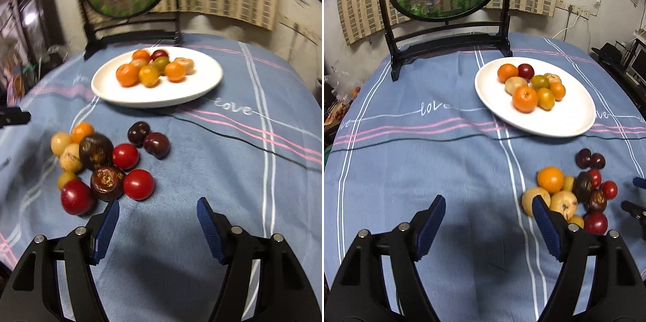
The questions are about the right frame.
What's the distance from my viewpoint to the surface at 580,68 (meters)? Around 0.356 m.
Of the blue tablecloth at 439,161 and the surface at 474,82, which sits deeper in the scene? The surface at 474,82.
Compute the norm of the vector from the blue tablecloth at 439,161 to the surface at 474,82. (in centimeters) Around 19.8 cm.
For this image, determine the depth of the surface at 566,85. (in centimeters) Around 29.5 cm.
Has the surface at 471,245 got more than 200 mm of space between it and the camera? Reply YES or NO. NO.
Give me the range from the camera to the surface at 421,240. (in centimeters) Around 6.6 cm.
